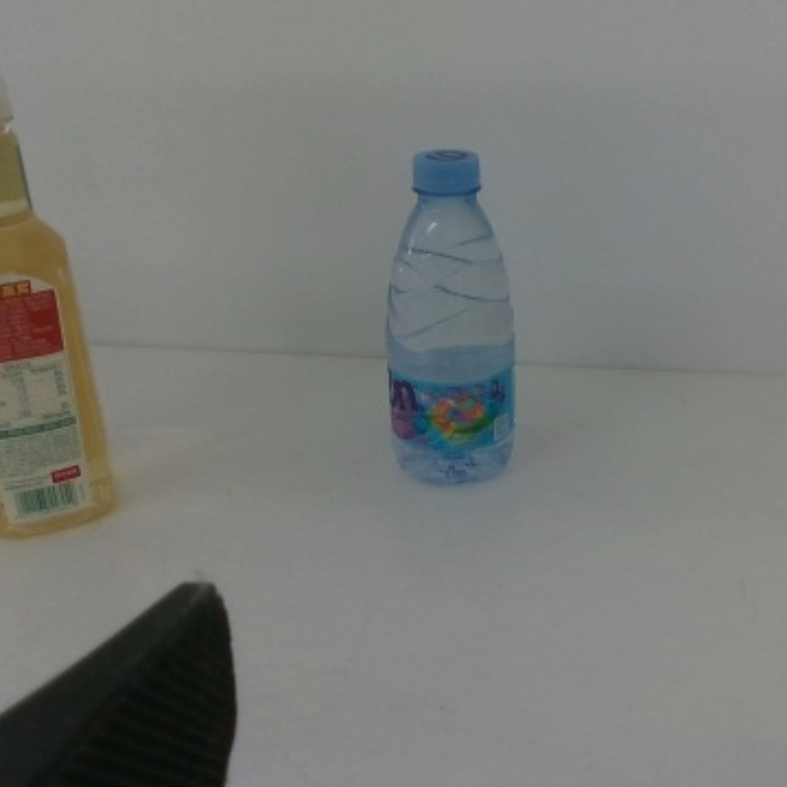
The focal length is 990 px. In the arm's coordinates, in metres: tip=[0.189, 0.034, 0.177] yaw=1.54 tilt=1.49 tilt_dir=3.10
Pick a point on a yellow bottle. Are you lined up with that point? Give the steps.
Yellow bottle: at (7, 329)
Where the gripper would land if lowered vertically: below the image
Gap right in the image ≈ -0.205 m
Gap up in the image ≈ 0.298 m
Image right, in the arm's axes = (cos(yaw), sin(yaw)) = (cos(1.54), sin(1.54)) = (0.031, 1.000)
Image up, in the arm's axes = (-sin(yaw), cos(yaw)) = (-1.000, 0.031)
Move = gap right × image right + gap up × image up = -0.205 × (0.031, 1.000) + 0.298 × (-1.000, 0.031) = (-0.304, -0.196) m
Target = tip + move = (0.189, 0.034) + (-0.304, -0.196) = (-0.115, -0.162) m
Length of the move = √((-0.304)² + (-0.196)²) = 0.362 m
Lined up (within 0.02 m)? 0.362 ≥ 0.02, so no
